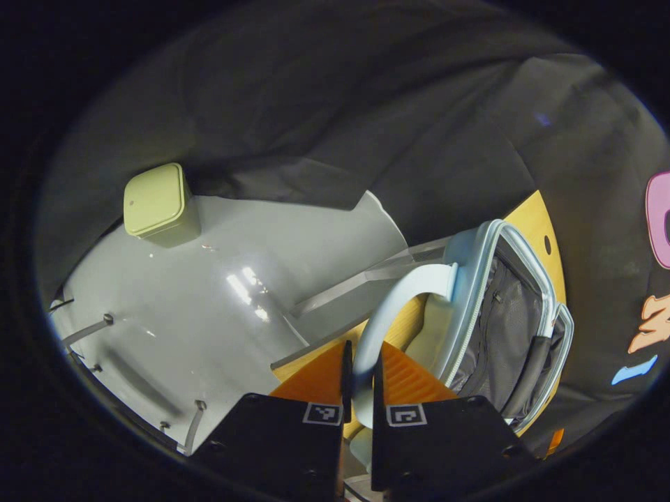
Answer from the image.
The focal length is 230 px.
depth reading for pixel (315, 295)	79 centimeters.
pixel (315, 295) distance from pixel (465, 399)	76 centimeters.
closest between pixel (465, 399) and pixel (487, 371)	Pixel (465, 399).
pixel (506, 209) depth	54 centimeters.
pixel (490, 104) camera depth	35 centimeters.
